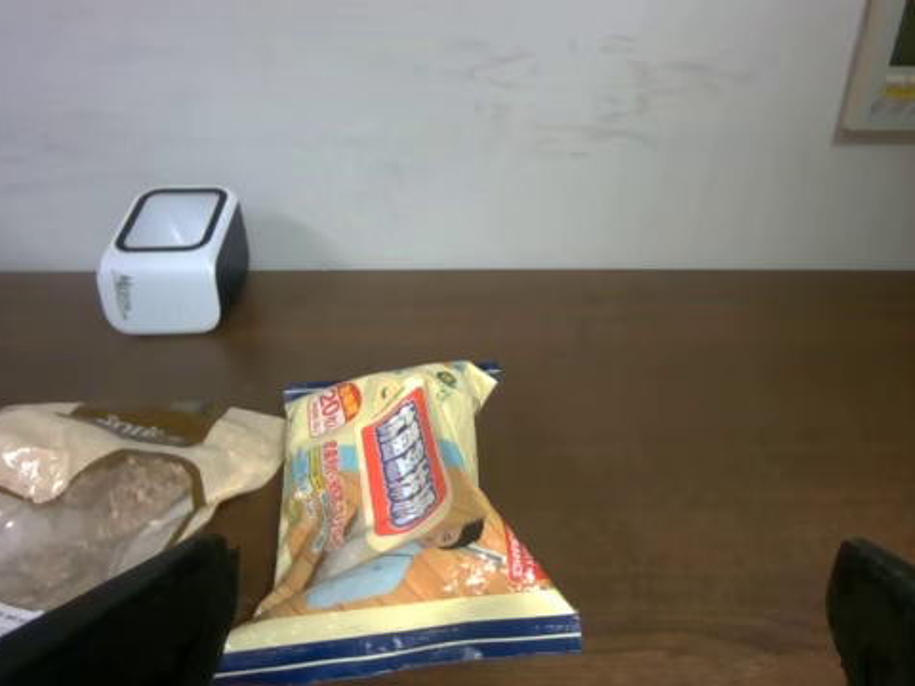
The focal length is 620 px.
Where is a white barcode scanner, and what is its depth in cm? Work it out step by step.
Pixel: (174, 265)
Edge pixels: (101, 261), (248, 261)
Size in pixels = 248 - 101 = 147 px
Physical size ≈ 11.7 cm
Depth = focal length · physical size / size in pixels = 620 · 11.7 / 147 = 49.3 cm
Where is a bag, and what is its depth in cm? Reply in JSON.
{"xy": [414, 587], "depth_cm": 23.3}
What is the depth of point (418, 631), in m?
0.227
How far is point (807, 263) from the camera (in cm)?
66.6
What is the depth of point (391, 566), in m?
0.241
